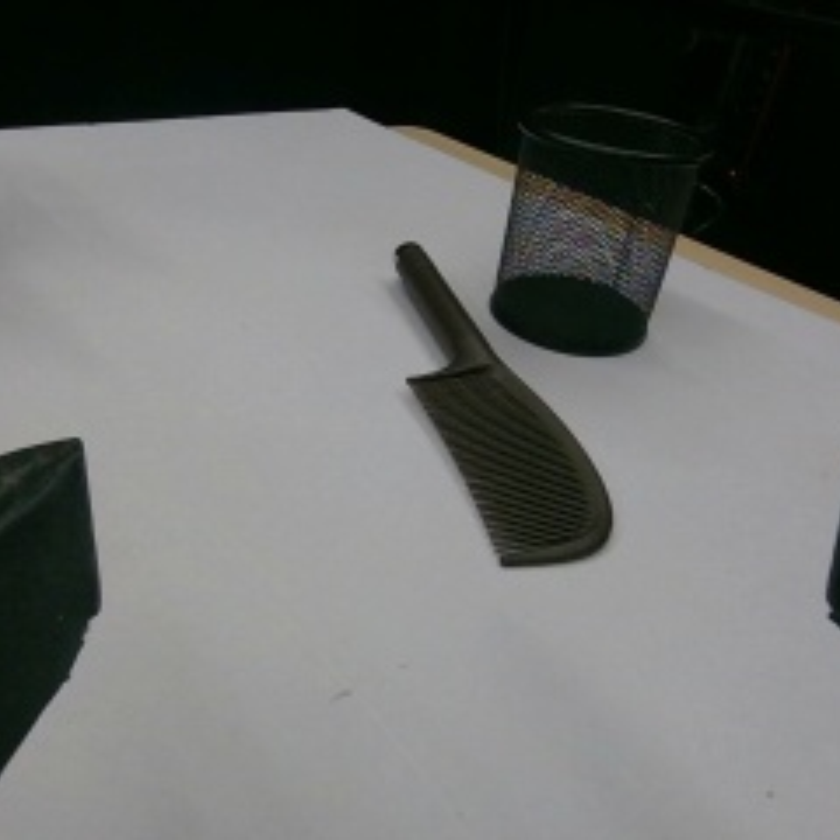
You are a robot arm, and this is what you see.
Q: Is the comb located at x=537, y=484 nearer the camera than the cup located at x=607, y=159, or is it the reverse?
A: The comb.
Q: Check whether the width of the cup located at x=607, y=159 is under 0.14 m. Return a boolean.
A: True
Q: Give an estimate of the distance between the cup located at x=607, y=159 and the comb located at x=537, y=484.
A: 14.4 cm.
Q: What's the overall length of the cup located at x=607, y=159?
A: 12.5 cm.
